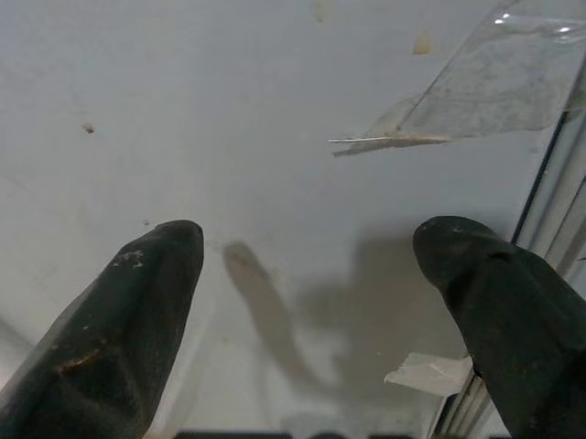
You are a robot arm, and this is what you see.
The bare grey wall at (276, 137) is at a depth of 4.2 in.
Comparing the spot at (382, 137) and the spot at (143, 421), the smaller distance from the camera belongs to the spot at (143, 421).
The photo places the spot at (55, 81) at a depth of 4.3 in.
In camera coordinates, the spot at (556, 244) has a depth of 4.4 in.
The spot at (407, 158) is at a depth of 4.0 in.
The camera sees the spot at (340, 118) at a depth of 3.9 in.
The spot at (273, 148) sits 4.3 in from the camera.
